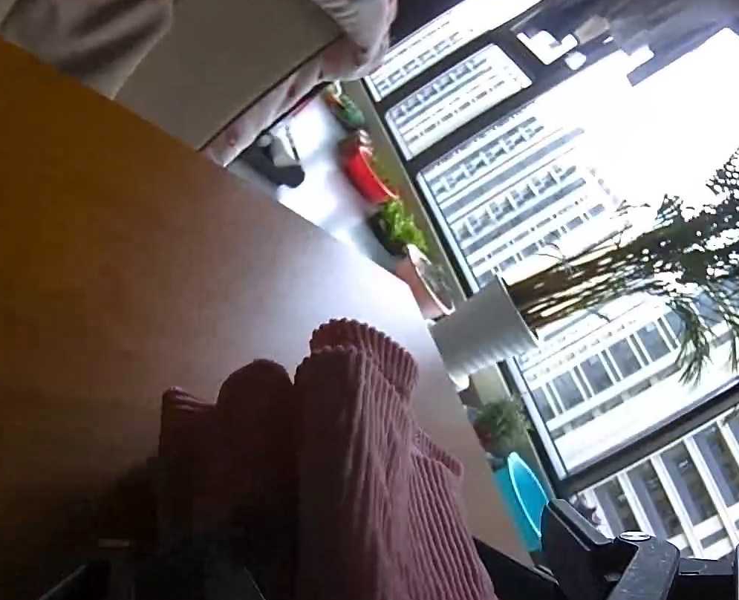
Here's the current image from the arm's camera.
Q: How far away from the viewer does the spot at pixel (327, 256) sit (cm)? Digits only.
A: 47.4
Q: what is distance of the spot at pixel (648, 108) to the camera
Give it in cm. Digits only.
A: 233.2
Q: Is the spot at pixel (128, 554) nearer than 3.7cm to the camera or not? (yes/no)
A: no
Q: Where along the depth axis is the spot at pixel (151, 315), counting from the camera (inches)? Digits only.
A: 9.3
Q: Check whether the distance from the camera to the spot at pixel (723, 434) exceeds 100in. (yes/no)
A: no
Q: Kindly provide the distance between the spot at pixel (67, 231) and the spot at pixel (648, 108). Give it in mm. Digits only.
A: 2718
